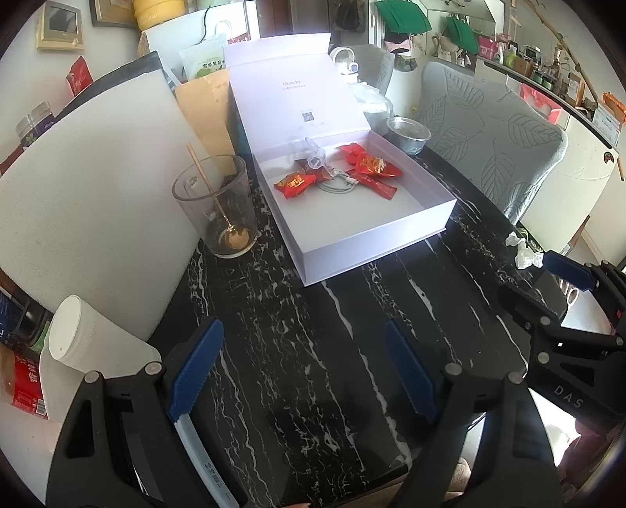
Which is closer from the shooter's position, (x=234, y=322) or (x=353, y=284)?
(x=234, y=322)

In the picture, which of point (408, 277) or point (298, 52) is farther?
point (298, 52)

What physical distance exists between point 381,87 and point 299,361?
76.4cm

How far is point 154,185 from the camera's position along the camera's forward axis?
0.797 feet

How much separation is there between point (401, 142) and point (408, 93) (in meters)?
2.141

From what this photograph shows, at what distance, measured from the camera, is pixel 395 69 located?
160.6cm

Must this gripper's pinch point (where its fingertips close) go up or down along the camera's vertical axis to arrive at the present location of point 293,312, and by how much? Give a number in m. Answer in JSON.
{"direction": "down", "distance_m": 0.031}

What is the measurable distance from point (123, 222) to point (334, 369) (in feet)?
0.865

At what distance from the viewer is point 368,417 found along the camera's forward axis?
180 mm

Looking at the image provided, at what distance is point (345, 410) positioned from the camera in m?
0.187

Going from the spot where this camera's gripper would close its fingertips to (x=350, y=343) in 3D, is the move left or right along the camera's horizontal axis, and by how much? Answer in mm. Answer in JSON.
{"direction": "right", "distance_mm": 47}

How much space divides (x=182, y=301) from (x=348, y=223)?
0.242m

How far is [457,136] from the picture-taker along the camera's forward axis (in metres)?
0.475

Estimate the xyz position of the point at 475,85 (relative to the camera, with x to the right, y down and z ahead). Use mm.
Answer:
(451, -439, 395)

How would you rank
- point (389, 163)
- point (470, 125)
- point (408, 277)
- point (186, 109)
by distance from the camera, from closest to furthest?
point (408, 277)
point (186, 109)
point (389, 163)
point (470, 125)

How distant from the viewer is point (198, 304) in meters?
0.265

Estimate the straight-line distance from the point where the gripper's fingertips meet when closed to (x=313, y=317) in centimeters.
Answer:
12.5

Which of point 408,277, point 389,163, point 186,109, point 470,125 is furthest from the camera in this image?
point 470,125

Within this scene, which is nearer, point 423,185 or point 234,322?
point 234,322

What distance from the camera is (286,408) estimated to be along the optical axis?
191 mm

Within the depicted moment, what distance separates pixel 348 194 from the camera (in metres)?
0.364

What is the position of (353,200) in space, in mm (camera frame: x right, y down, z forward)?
(74, -78, 355)

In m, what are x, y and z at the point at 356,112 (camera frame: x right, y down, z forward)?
(0.097, -0.263, 0.392)

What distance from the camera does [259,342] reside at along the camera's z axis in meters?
0.235

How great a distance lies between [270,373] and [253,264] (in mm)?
137

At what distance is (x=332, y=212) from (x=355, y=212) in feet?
0.108

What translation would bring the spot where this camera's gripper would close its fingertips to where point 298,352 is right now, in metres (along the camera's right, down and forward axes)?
(-0.006, 0.067, 0.096)
